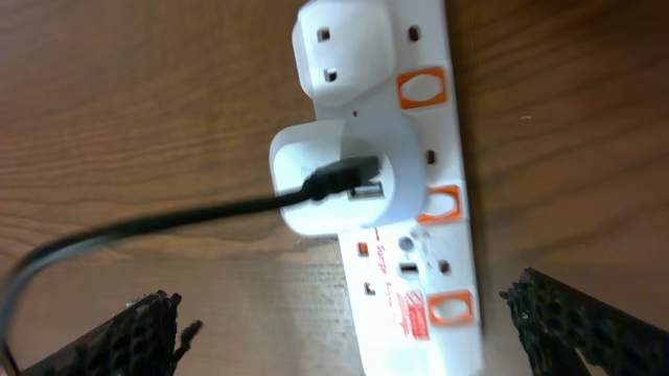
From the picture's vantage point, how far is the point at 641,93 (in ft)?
0.469

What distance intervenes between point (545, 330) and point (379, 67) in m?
0.116

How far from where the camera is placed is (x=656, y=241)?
155mm

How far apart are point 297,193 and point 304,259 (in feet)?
0.440

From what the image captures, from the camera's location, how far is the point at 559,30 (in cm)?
14.8

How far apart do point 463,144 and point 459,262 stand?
0.193 feet

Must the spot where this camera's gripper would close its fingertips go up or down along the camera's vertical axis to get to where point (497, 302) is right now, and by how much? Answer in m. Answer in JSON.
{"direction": "down", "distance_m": 0.028}

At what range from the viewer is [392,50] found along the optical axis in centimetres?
14.6

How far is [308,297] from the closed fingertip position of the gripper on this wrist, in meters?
0.140

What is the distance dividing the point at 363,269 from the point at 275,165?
73mm

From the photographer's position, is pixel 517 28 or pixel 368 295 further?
pixel 368 295

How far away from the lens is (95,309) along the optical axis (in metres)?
0.320

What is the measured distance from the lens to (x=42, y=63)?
269 millimetres

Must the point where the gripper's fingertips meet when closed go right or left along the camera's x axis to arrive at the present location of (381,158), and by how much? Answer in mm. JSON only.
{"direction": "right", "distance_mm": 19}

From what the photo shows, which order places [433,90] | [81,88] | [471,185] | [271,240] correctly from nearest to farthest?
[433,90] < [471,185] < [271,240] < [81,88]

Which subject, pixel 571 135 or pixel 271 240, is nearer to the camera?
pixel 571 135

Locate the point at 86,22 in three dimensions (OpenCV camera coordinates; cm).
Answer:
(-17.8, -11.9, 24.3)

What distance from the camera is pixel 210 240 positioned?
0.812ft

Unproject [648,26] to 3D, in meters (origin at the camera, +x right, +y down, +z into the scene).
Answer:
(0.129, -0.065, 0.138)

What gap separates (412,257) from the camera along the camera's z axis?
16.7 centimetres

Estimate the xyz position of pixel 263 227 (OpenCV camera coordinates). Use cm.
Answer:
(-4.5, 2.7, 22.8)

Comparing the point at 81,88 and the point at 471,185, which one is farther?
the point at 81,88

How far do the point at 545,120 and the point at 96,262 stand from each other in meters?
0.358

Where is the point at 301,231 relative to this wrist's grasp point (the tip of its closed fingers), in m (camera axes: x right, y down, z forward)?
(-0.013, -0.015, 0.059)

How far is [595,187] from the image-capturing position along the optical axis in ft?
0.516

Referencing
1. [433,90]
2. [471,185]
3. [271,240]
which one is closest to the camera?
[433,90]

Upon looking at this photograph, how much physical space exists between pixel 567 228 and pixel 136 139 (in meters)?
0.280
